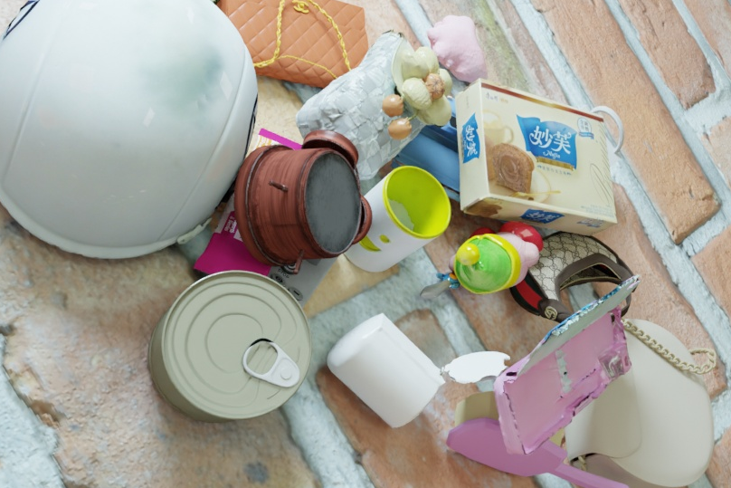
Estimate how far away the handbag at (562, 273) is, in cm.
103.3
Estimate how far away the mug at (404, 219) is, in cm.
89.4
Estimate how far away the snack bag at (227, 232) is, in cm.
84.2
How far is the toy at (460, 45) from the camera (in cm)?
110.3
